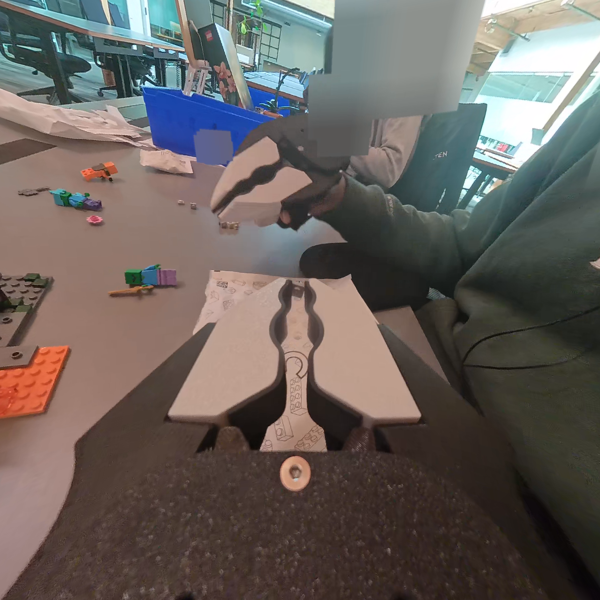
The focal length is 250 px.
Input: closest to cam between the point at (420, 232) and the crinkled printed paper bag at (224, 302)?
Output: The crinkled printed paper bag at (224, 302)
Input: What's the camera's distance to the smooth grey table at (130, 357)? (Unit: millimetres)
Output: 191 mm
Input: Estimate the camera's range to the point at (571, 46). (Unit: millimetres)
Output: 3976 mm
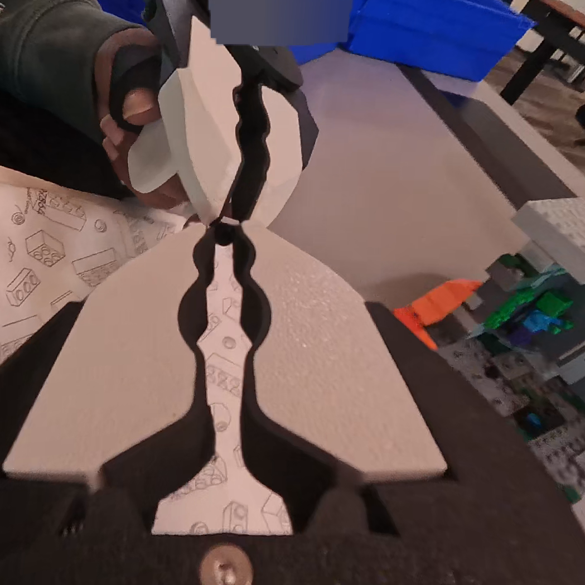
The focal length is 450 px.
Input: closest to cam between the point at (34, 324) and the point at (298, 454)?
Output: The point at (298, 454)
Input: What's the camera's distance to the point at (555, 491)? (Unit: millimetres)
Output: 70 mm
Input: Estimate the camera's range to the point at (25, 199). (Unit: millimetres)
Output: 188 mm
